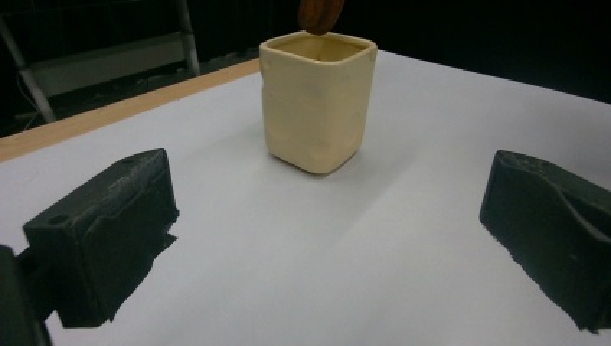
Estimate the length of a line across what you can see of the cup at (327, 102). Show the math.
Real size ≈ 9.6 cm
Edge pixels: (263, 100), (368, 104)
Size in pixels = √((368 − 263)² + (104 − 100)²) = 105 px
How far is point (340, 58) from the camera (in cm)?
29.6
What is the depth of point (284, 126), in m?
0.28
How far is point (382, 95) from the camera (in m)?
0.46
